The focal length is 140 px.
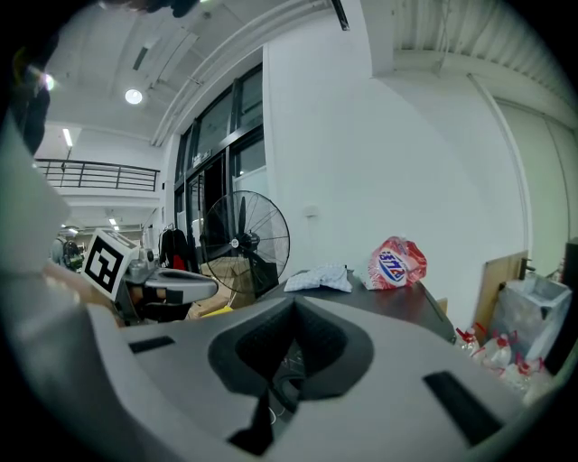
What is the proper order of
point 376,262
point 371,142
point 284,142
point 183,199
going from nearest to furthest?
1. point 376,262
2. point 371,142
3. point 284,142
4. point 183,199

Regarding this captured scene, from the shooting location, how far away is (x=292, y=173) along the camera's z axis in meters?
1.133

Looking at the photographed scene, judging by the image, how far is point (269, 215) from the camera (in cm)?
99.4

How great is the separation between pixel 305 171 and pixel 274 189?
0.327 meters

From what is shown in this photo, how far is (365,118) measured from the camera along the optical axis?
820 mm

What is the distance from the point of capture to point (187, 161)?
8.866 feet

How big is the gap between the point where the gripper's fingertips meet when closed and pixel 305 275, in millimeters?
478

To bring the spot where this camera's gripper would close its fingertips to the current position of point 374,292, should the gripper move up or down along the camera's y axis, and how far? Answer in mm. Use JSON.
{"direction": "down", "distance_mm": 167}

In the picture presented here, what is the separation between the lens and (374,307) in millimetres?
331

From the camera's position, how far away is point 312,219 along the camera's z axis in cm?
106.8

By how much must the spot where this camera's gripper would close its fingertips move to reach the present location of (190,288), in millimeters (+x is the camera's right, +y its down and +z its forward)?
(-140, 30, 52)

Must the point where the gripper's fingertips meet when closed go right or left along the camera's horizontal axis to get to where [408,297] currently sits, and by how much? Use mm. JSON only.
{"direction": "right", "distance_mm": 365}

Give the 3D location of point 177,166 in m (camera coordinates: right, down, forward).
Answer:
(-3.459, -1.891, 3.126)

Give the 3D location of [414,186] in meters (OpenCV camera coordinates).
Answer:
(0.816, -0.293, 0.717)

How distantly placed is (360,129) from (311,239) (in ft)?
3.146

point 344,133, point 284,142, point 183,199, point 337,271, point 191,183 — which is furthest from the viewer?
point 183,199

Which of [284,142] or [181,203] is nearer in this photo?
[284,142]

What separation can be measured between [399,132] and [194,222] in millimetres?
3428

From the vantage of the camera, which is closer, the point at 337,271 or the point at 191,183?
the point at 337,271

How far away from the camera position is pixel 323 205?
3.351 feet

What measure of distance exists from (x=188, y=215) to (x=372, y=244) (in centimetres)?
342.8

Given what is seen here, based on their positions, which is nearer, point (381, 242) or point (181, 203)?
point (381, 242)

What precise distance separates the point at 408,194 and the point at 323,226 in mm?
646

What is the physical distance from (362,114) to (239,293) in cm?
199.5

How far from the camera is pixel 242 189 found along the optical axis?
187.0cm

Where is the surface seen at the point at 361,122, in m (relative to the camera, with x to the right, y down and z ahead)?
(0.531, -0.841, 0.836)

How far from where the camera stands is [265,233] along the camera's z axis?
3.497 ft
